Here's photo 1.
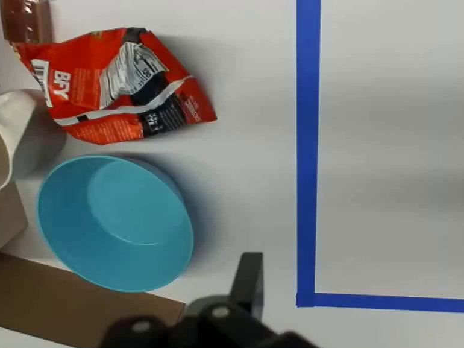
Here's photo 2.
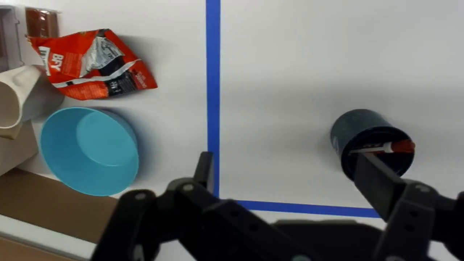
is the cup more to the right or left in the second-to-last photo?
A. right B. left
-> B. left
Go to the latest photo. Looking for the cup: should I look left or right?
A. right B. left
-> A. right
